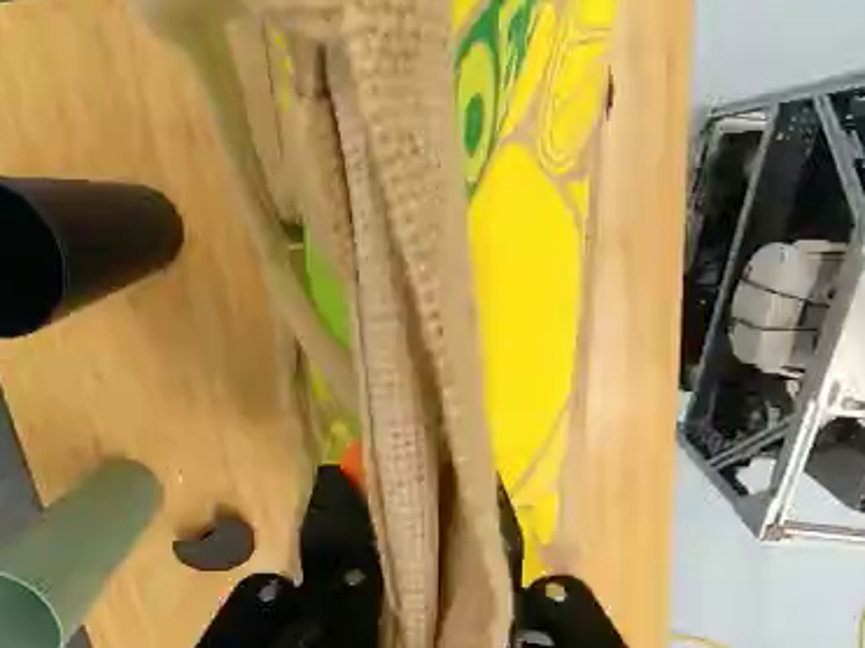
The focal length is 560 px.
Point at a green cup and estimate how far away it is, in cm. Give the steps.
Pixel: (43, 576)
Endpoints: (27, 527), (90, 610)
Size in pixels = √((90 − 27)² + (610 − 527)²) = 104 px
Physical size ≈ 7.7 cm
Depth = focal length × physical size / size in pixels = 560 × 7.7 / 104 = 41.5 cm
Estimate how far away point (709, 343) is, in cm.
85.7
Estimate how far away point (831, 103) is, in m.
0.652
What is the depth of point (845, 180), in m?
0.616
